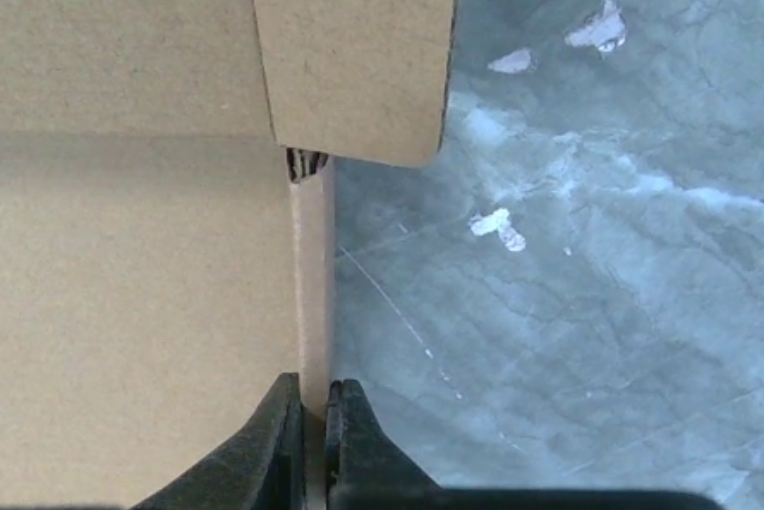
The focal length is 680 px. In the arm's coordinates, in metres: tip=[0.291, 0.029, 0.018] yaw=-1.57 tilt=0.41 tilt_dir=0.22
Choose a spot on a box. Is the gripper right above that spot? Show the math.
Box: at (71, 114)
Where the gripper would land: (340, 357)
Error right in the image ≈ -0.042 m
Error up in the image ≈ 0.061 m
Image right, in the arm's axes = (cos(yaw), sin(yaw)) = (cos(-1.57), sin(-1.57)) = (0.001, -1.000)
Image up, in the arm's axes = (-sin(yaw), cos(yaw)) = (1.000, 0.001)
Move = error right × image right + error up × image up = -0.042 × (0.001, -1.000) + 0.061 × (1.000, 0.001) = (0.061, 0.042) m
Target = tip + move = (0.291, 0.029) + (0.061, 0.042) = (0.352, 0.071) m
Length of the move = √(0.061² + 0.042²) = 0.074 m
Lined up (within 0.02 m)? 0.074 ≥ 0.02, so no
